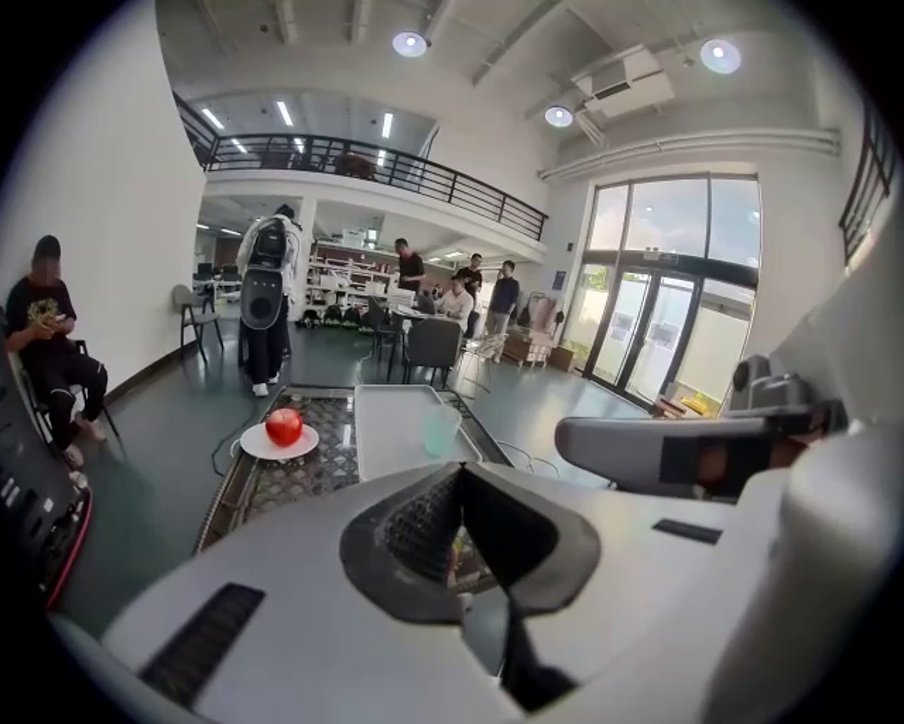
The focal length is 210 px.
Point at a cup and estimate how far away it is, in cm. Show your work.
Pixel: (441, 420)
Endpoints: (428, 454), (448, 406)
Size in the image = √((448 − 428)² + (454 − 406)²) = 52 px
Real size ≈ 12.0 cm
Distance = focal length × real size / size in the image = 210 × 12.0 / 52 = 48.5 cm
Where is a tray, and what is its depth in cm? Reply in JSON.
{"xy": [390, 413], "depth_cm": 57.5}
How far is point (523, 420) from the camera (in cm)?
207.2
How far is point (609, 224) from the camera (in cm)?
360.2
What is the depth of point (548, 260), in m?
4.66
